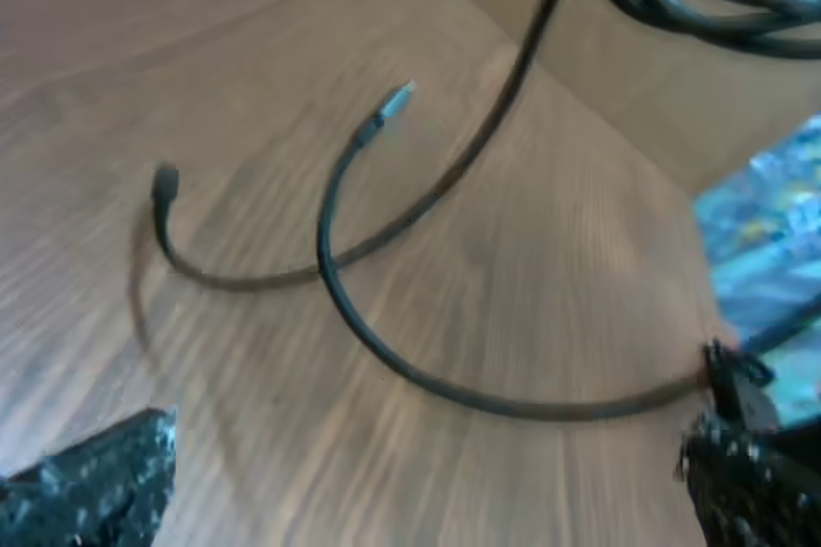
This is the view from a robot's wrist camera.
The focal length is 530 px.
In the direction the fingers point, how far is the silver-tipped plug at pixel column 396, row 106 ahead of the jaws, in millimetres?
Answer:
435 millimetres
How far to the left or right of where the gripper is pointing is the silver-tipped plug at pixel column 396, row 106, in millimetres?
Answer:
Left by 39 millimetres
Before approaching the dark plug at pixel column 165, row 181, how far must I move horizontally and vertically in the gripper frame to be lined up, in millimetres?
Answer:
Left by 153 millimetres; down by 21 millimetres
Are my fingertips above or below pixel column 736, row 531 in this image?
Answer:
Above
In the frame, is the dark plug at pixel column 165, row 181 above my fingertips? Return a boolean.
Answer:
True
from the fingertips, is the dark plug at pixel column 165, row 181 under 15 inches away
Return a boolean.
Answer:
True
